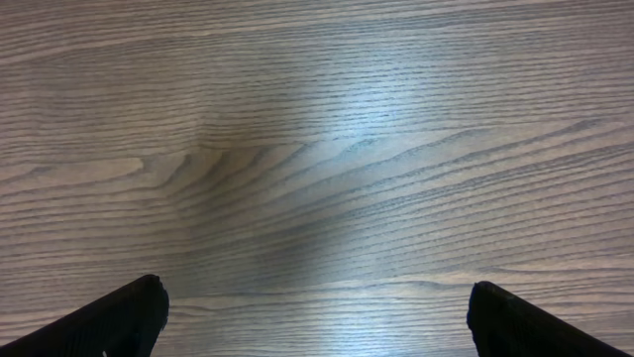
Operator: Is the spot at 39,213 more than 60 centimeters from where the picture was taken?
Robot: no
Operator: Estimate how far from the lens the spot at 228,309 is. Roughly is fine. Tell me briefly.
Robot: Around 28 centimeters.
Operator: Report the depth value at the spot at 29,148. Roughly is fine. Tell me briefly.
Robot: Roughly 25 centimeters from the viewpoint.
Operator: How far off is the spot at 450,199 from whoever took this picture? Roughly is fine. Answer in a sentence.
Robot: I'd estimate 27 centimeters.
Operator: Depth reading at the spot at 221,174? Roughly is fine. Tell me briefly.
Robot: Maybe 26 centimeters.
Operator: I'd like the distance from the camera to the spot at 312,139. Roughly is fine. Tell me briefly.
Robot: 26 centimeters from the camera.
